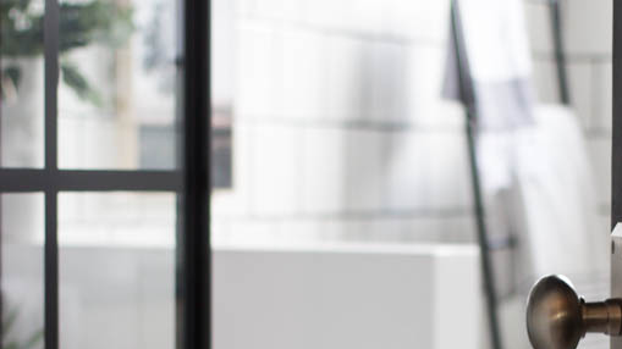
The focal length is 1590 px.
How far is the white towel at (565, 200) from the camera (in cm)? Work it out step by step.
Edge pixels: (551, 104), (586, 296)
Real span ≈ 37.2 cm
Span in the image = √((586 − 551)² + (296 − 104)²) = 195 px
Depth = focal length × real span / span in the image = 1590 × 37.2 / 195 = 303.3 cm
